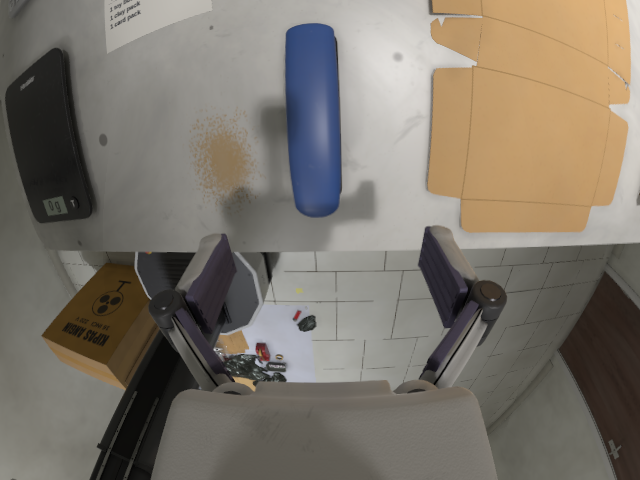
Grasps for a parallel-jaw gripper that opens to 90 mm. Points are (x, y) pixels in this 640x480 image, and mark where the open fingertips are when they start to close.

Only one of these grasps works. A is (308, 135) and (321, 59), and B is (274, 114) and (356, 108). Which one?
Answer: B

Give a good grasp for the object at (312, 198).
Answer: [[276, 119], [354, 116]]

